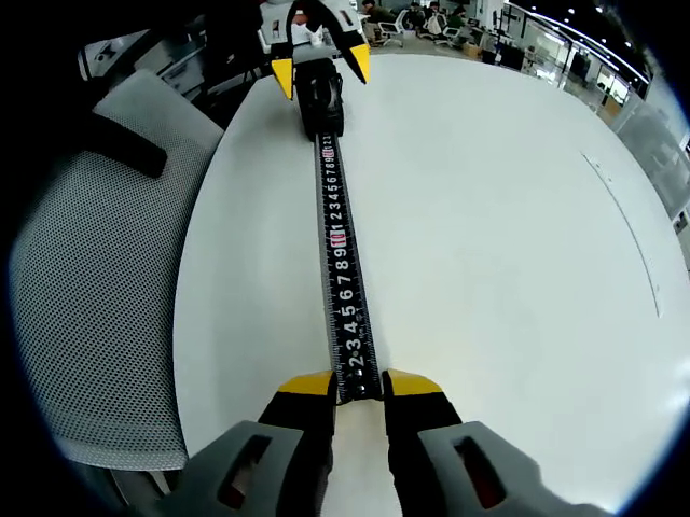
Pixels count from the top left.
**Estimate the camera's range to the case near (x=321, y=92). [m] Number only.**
0.179

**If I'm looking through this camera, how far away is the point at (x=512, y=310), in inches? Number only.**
5.2

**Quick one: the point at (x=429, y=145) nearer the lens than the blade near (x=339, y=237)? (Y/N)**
N

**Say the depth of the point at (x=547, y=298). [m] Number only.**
0.131

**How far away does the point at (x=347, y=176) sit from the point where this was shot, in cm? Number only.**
19.6

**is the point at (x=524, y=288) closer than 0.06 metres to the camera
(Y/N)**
N

